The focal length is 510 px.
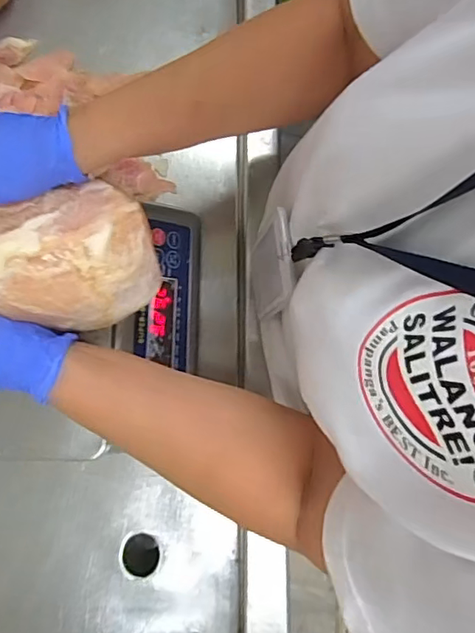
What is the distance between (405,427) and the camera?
23.7 centimetres

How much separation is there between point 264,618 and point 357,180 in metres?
0.394

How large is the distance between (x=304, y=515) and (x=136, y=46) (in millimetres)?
506

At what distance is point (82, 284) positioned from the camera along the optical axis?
0.340m

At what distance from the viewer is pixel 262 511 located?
34.6 centimetres

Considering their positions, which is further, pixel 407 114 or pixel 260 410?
pixel 260 410

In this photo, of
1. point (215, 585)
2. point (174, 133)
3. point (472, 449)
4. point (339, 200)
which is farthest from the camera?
point (215, 585)

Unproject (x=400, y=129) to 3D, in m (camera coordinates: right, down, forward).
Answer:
(0.075, -0.090, 0.235)

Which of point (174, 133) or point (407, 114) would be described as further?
point (174, 133)

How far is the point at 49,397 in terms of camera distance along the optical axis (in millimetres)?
342

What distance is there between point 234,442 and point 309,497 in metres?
0.054

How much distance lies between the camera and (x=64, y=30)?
0.543 m

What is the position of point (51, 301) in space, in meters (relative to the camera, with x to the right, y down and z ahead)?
(-0.127, -0.013, 0.338)

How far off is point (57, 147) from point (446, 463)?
0.276 m

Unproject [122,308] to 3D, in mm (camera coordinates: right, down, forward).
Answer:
(-89, -10, 385)

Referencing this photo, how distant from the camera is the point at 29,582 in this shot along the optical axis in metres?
0.517

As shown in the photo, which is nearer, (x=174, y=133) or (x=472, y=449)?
(x=472, y=449)

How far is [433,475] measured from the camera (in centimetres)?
23.1

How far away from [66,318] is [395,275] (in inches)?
8.88

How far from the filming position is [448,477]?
0.739 ft

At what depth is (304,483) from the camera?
34.7 centimetres

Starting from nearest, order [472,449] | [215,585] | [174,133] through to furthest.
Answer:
1. [472,449]
2. [174,133]
3. [215,585]

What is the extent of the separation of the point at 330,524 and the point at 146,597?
294 mm
